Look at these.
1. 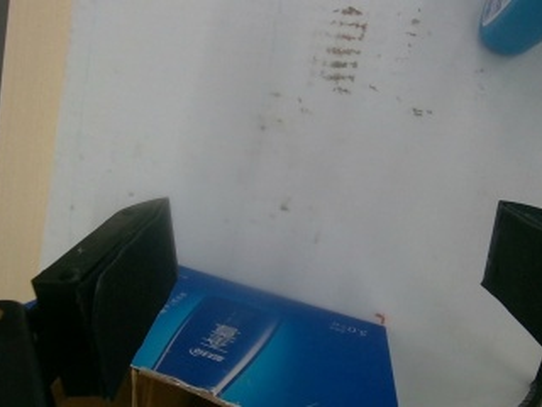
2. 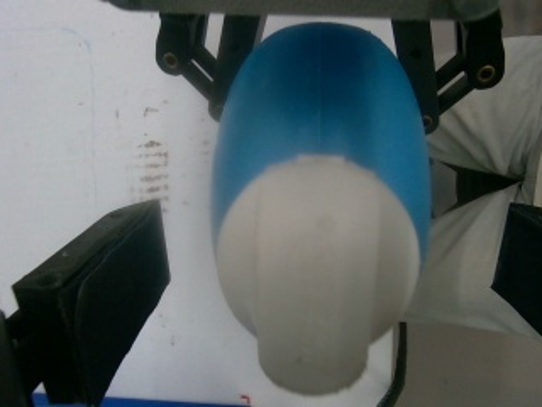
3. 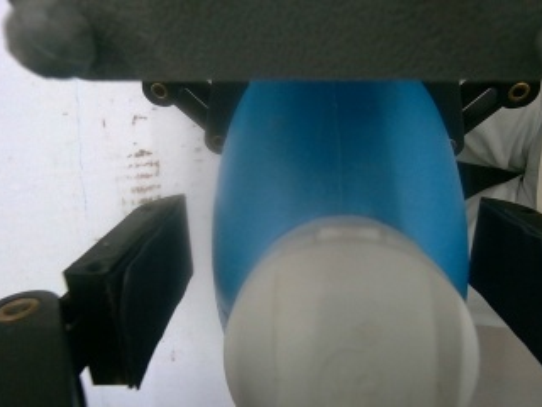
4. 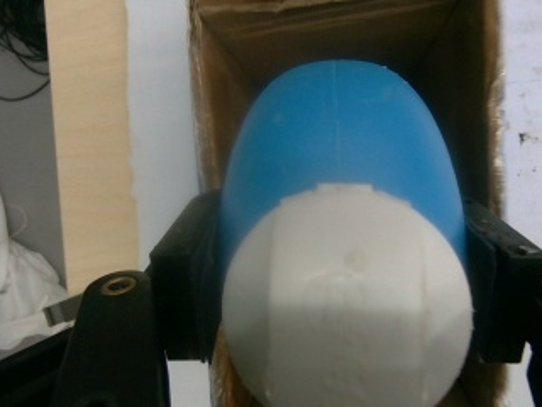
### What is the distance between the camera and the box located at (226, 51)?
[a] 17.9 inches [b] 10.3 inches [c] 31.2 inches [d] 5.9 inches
d

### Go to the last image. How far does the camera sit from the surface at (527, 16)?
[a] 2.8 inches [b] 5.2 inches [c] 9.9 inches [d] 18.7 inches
c

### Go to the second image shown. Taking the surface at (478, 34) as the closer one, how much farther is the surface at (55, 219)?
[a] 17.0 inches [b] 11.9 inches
b

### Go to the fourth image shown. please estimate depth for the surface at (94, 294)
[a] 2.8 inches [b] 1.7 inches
a

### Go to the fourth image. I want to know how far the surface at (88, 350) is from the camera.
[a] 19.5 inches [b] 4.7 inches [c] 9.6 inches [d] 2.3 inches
d

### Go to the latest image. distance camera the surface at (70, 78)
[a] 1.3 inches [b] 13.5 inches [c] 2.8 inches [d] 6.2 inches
b

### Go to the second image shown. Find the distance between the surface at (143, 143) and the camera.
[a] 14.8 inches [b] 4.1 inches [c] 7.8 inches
a

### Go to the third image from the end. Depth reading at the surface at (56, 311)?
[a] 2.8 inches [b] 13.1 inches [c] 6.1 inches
a

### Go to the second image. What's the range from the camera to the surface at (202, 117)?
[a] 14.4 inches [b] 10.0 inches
a

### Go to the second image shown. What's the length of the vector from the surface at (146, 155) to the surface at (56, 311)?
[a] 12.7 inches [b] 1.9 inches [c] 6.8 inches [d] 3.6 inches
a

